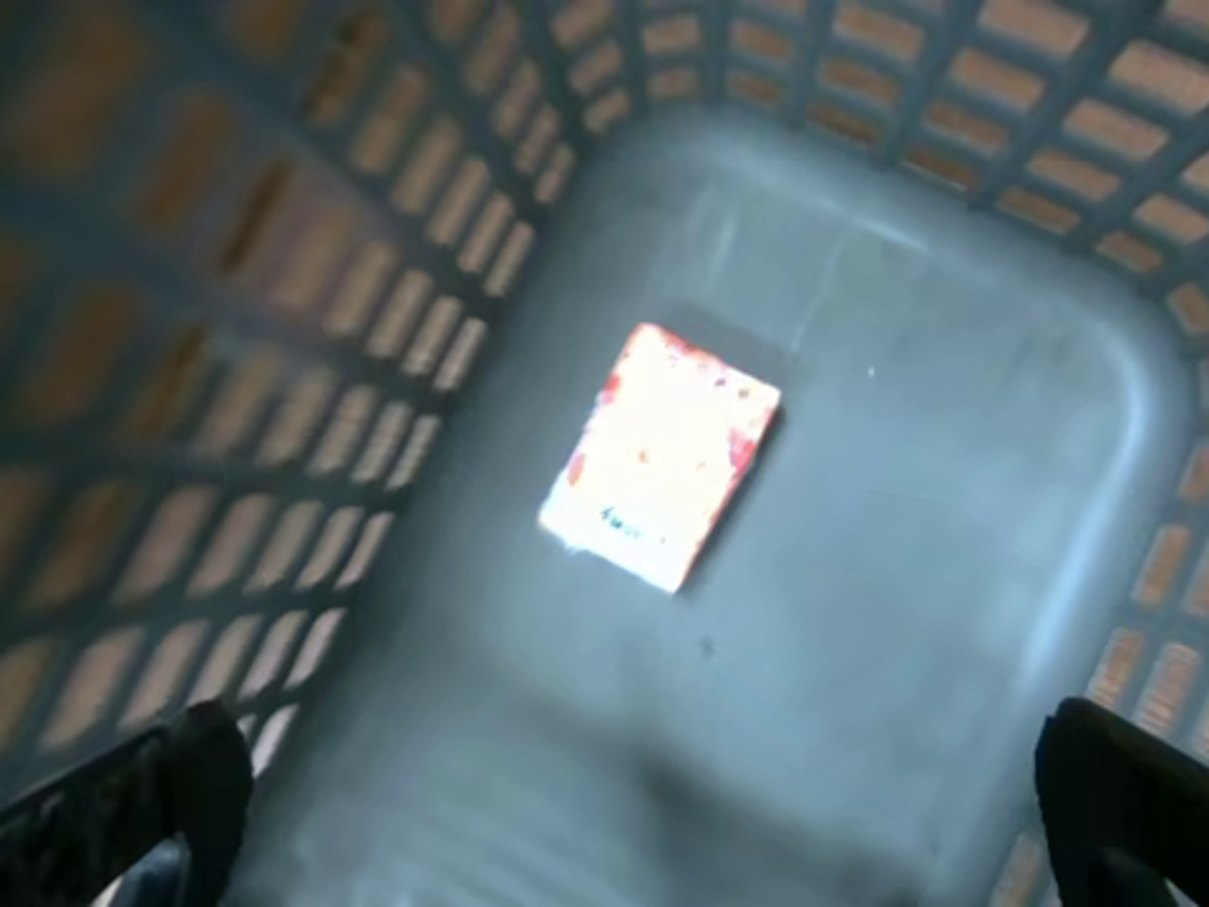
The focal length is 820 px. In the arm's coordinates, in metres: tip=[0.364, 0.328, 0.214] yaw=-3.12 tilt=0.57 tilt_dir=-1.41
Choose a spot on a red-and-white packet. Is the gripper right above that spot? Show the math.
Red-and-white packet: at (663, 454)
Spot straight below the gripper: (691, 609)
Error right in the picture: about -0.007 m
Error up in the picture: about 0.049 m
Picture right, in the arm's axes = (cos(yaw), sin(yaw)) = (cos(-3.12), sin(-3.12)) = (-1.000, -0.022)
Picture up, in the arm's axes = (-sin(yaw), cos(yaw)) = (0.022, -1.000)
Move = error right * picture right + error up * picture up = -0.007 * (-1.000, -0.022) + 0.049 * (0.022, -1.000) = (0.008, -0.049) m
New position = tip + move = (0.364, 0.328) + (0.008, -0.049) = (0.372, 0.279) m
Distance to move = sqrt(0.008^2 + (-0.049)^2) = 0.050 m
Lined up (within 0.02 m)? 0.050 >= 0.02, so no
